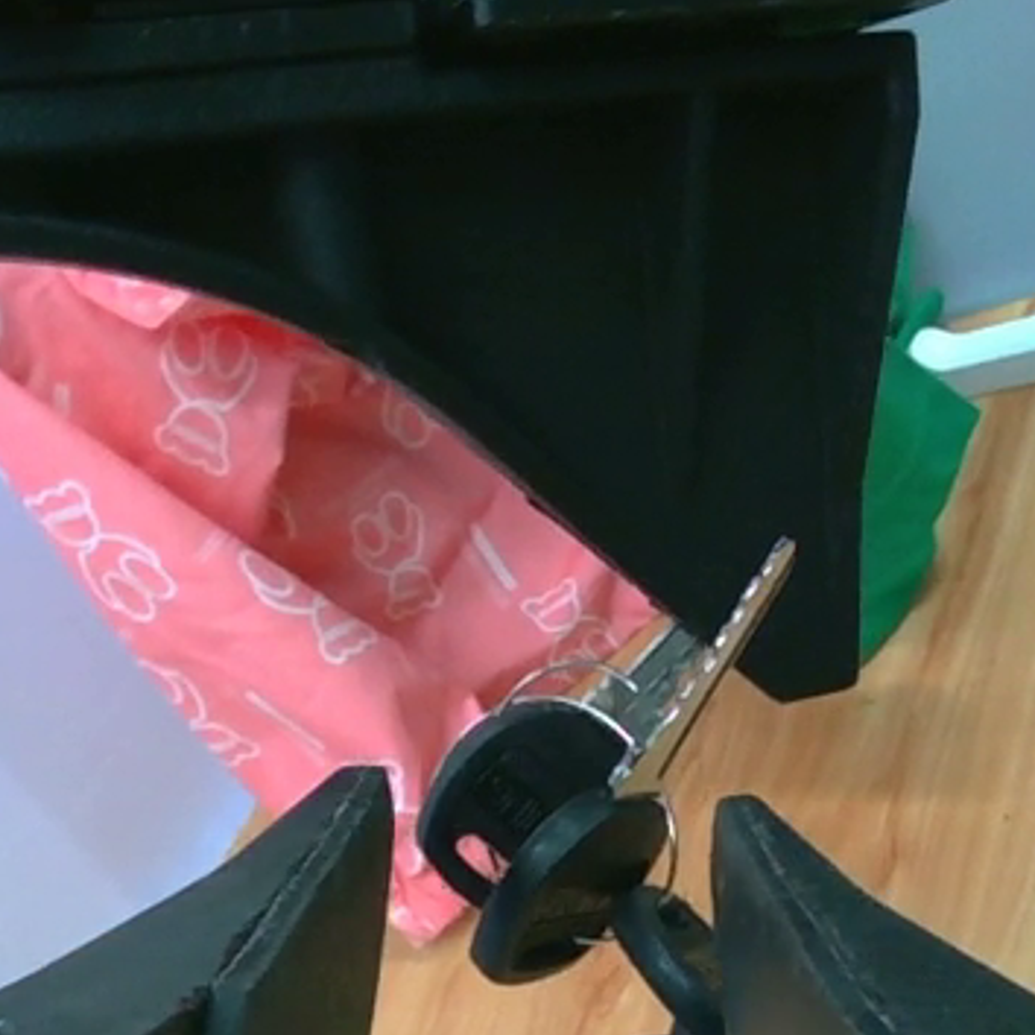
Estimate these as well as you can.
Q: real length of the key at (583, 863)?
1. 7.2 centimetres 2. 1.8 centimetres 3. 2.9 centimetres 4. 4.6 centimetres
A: 3
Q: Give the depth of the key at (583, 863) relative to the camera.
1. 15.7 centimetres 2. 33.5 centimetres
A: 1
